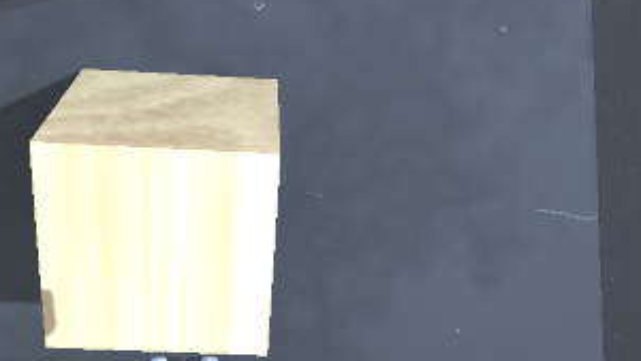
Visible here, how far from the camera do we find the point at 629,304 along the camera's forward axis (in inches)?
54.61

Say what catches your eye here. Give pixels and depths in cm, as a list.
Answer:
- cube [159, 212]: 15.2 cm

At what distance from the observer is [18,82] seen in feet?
0.612

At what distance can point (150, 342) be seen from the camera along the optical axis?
0.164 m

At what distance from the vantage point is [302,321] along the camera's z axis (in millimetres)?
221

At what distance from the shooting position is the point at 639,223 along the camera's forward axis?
1319 mm
